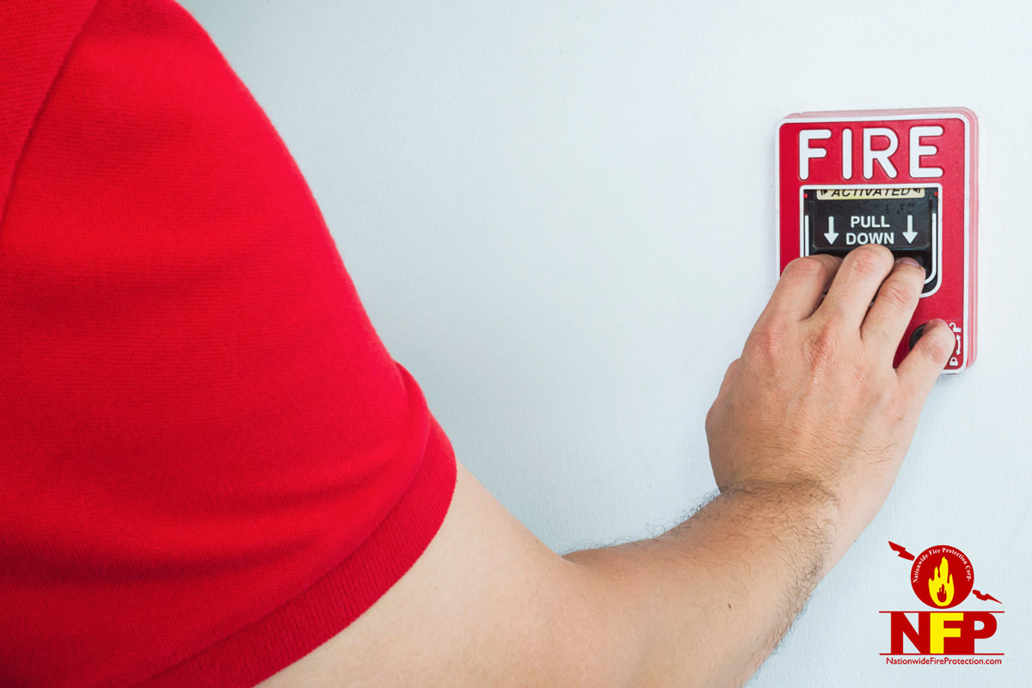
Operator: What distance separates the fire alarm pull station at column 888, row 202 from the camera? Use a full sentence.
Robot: The distance from the camera to the fire alarm pull station at column 888, row 202 is 56.0 centimetres.
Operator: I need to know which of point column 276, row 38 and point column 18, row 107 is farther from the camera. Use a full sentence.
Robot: Between point column 276, row 38 and point column 18, row 107, the object deeper in the scene is point column 276, row 38.
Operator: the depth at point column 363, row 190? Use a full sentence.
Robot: The distance from the camera to point column 363, row 190 is 64.2 centimetres.
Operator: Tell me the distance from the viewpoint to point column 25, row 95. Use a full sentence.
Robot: The estimated depth of point column 25, row 95 from the camera is 34.5 centimetres.
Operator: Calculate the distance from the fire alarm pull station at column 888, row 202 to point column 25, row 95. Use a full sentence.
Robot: The segment joining the fire alarm pull station at column 888, row 202 and point column 25, row 95 has a length of 41.2 centimetres.
